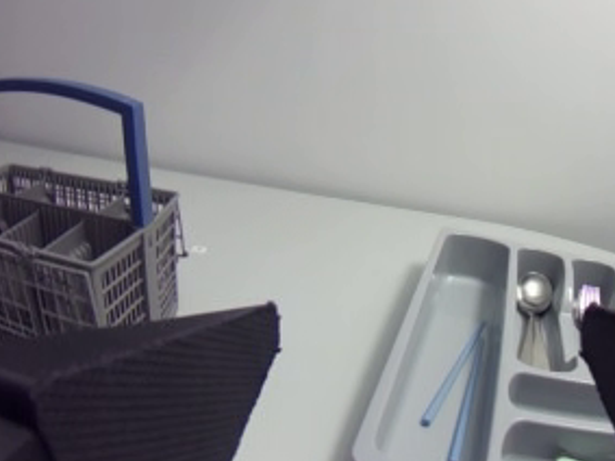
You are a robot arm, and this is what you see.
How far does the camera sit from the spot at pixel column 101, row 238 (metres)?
around 0.371 metres
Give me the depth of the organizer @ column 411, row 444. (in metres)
around 0.326 metres
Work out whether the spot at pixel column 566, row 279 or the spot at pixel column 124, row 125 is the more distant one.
the spot at pixel column 566, row 279
